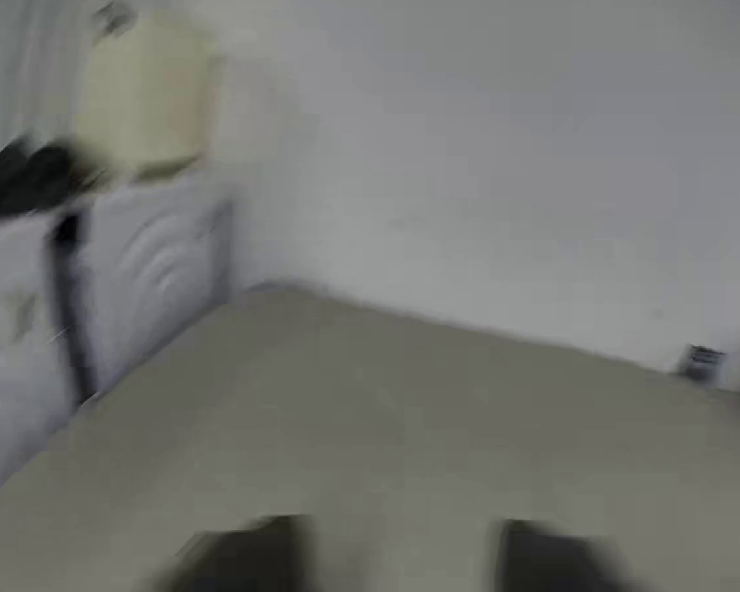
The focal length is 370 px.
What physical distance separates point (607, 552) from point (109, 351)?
3.682ft

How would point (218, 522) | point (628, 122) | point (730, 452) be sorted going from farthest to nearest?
point (628, 122), point (730, 452), point (218, 522)

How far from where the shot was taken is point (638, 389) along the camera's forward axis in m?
0.934

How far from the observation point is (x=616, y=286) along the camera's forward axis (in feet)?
3.600

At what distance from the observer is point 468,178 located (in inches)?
43.44

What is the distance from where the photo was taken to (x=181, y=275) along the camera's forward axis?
1085 millimetres

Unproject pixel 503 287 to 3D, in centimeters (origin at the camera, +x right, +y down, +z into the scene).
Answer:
(43.9, -3.8, 118.1)

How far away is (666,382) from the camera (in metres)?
1.012

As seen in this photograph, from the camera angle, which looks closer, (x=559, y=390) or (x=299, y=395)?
(x=299, y=395)

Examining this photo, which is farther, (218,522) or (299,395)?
(299,395)

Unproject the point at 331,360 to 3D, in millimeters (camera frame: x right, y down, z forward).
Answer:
(-93, 153, 888)

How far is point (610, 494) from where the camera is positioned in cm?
51.7

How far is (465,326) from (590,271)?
471 millimetres

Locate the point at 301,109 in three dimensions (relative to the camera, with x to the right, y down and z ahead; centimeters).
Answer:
(-23.0, -61.4, 113.0)

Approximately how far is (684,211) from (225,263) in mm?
1645

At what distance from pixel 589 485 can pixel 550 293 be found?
737mm

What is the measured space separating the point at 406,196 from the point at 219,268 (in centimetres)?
72.9

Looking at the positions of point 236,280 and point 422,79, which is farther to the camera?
point 236,280

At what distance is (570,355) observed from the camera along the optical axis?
1.114m

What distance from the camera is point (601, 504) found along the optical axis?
19.49 inches

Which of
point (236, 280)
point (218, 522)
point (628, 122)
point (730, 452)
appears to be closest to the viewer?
point (218, 522)

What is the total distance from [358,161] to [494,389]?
2.614 feet

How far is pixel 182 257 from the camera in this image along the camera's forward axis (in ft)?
3.529
